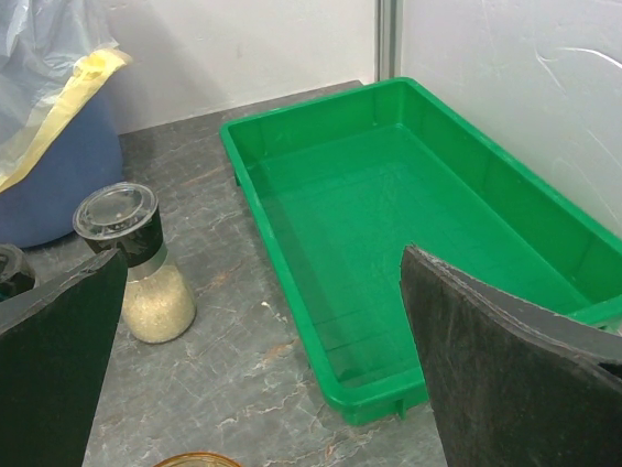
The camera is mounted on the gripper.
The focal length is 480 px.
To protect a centred gripper from the silver-lidded jar, on which side should a bumper pad go, right or left?
(A) left
(B) right
(A) left
What sign is the silver-lidded jar's horizontal offset from centre if leftward counts as positive, positive or negative?
(A) positive
(B) negative
(A) positive
